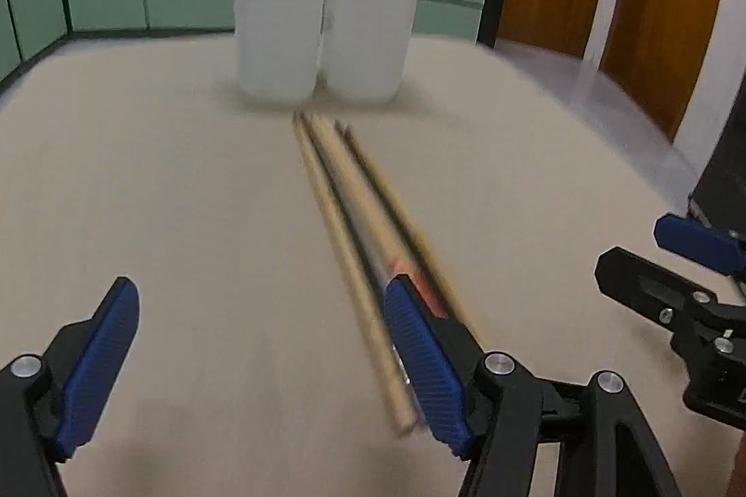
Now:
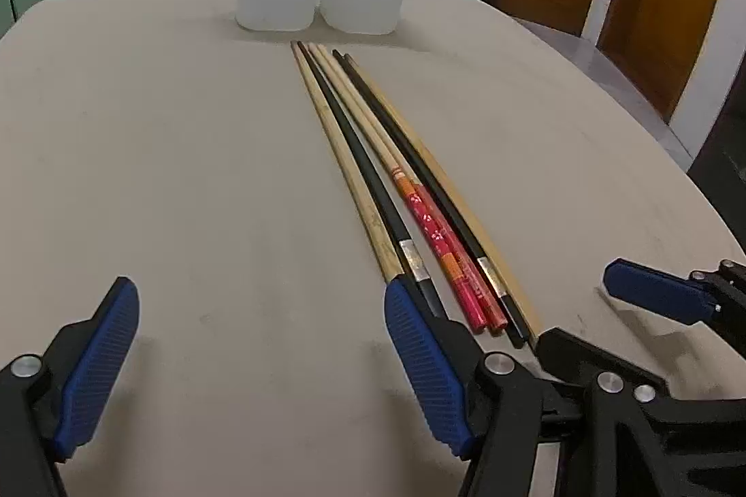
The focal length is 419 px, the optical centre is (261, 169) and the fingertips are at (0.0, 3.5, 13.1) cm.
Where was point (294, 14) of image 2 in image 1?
[295, 84]
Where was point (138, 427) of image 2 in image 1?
[141, 474]
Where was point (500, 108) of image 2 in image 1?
[499, 174]
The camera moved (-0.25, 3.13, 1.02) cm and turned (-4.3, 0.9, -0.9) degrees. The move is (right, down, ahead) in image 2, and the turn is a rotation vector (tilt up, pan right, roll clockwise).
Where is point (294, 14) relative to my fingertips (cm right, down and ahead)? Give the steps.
Match in image 1: (295, 84)
Lens distortion: too large to triangulate
Depth by eye ≈ 32.2 cm
Right of the camera ≈ 2.7 cm
Down from the camera ≈ -12.6 cm
From the fingertips = (right, down, depth) - fingertips = (2.7, -12.6, 32.2) - (0.0, 3.5, 13.1) = (2.7, -16.1, 19.1) cm
Between the fingers? no
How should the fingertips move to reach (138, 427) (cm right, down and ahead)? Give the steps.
Match in image 1: (141, 474)
Lens distortion: too large to triangulate
Depth by eye ≈ 11.1 cm
Right of the camera ≈ -3.9 cm
Down from the camera ≈ 8.2 cm
From the fingertips = (right, down, depth) - fingertips = (-3.9, 8.2, 11.1) - (0.0, 3.5, 13.1) = (-3.9, 4.7, -2.0) cm
Between the fingers? no
